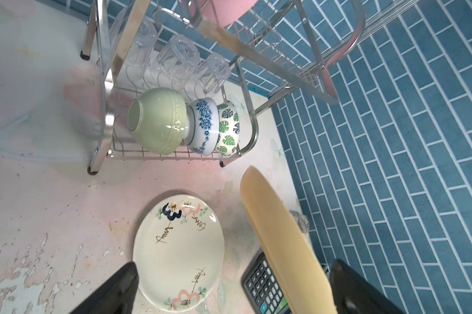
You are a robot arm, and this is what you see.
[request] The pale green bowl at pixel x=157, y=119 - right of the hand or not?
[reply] no
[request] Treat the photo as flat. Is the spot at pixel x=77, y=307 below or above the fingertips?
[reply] below
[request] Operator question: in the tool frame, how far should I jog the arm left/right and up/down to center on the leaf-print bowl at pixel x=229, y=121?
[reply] left by 0.1 in and down by 1.5 in
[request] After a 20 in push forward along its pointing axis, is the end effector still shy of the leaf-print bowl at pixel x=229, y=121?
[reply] no
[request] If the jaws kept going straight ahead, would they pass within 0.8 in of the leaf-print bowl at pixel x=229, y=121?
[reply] no
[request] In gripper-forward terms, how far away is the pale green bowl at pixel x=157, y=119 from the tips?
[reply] 9.6 in
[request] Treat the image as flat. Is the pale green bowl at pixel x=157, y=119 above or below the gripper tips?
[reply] above
